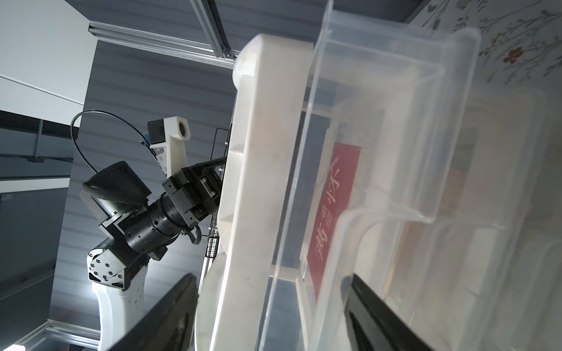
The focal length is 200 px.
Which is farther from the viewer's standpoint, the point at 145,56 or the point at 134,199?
the point at 145,56

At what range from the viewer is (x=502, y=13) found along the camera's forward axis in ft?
0.671

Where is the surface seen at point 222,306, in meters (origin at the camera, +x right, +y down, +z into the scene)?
(-0.032, 0.081, 0.126)

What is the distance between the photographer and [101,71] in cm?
70.0

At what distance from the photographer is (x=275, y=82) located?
0.356 ft

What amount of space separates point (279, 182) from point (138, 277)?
34.9cm

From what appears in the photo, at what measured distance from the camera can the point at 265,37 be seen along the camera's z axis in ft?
0.351

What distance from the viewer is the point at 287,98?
109mm

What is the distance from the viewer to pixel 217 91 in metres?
0.695

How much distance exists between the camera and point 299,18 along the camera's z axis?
0.482 m

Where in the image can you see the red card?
[332, 212]

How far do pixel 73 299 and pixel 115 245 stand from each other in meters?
0.703

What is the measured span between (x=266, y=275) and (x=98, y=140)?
0.847 metres

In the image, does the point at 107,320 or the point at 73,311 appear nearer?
the point at 107,320

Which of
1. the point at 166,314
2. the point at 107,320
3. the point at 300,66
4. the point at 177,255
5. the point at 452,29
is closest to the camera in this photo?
the point at 166,314

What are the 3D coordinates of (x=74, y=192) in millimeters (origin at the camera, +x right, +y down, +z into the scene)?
(-688, 68, 684)

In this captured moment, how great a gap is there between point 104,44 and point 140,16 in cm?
22.9

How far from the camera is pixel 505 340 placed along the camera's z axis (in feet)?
0.499

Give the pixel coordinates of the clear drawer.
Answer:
(389, 115)
